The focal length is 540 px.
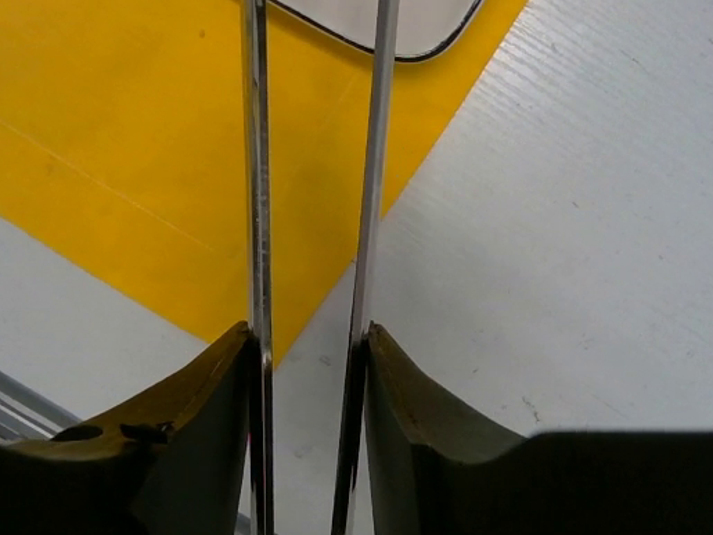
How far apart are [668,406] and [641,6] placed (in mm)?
177

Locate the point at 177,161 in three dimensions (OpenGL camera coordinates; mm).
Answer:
(-79, 47, -238)

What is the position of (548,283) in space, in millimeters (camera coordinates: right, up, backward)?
(86, -7, -246)

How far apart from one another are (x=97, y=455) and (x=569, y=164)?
0.219 metres

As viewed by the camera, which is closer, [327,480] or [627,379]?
[627,379]

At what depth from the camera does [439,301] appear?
25.2 cm

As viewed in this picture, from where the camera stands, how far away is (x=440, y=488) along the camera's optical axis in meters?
0.050

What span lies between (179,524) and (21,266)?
23.4cm

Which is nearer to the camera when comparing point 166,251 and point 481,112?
point 481,112

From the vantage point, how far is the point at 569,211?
9.31 inches

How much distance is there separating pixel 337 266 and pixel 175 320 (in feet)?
0.279

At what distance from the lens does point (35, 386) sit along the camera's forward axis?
27.9 cm

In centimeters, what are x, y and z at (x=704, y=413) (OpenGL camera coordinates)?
(16.4, -6.9, -26.1)

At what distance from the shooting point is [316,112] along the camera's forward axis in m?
0.228

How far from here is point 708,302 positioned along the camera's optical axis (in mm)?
245

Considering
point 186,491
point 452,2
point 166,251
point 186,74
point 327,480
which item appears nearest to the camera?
point 186,491

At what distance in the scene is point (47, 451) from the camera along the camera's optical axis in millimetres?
56

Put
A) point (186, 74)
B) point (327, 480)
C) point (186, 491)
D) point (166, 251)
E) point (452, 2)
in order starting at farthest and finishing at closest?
1. point (327, 480)
2. point (166, 251)
3. point (186, 74)
4. point (452, 2)
5. point (186, 491)

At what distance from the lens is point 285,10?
19.8 centimetres

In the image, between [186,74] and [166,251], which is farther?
[166,251]

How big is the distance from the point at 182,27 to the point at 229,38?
0.020 meters

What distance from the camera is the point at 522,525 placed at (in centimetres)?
3.9

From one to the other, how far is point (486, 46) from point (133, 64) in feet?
0.481
